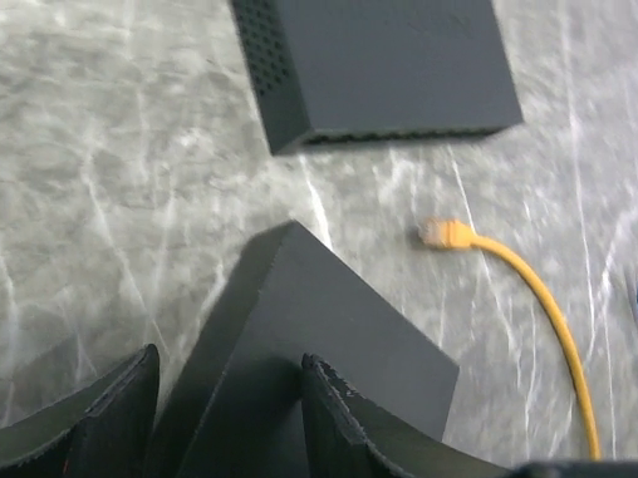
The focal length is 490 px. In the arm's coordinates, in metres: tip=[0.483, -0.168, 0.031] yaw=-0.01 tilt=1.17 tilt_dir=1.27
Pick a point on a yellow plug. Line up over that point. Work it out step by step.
Yellow plug: at (438, 232)
Going straight down, the gripper lands at: (228, 362)
Offset right in the image ≈ 0.128 m
Offset up in the image ≈ 0.072 m
Image right, in the arm's axes = (cos(yaw), sin(yaw)) = (cos(-0.01), sin(-0.01)) = (1.000, -0.010)
Image up, in the arm's axes = (-sin(yaw), cos(yaw)) = (0.010, 1.000)
Move = offset right × image right + offset up × image up = 0.128 × (1.000, -0.010) + 0.072 × (0.010, 1.000) = (0.129, 0.071) m
Target = tip + move = (0.483, -0.168) + (0.129, 0.071) = (0.612, -0.097) m
Distance to move = √(0.129² + 0.071²) = 0.147 m
Lined up already (within 0.02 m)? 0.147 ≥ 0.02, so no
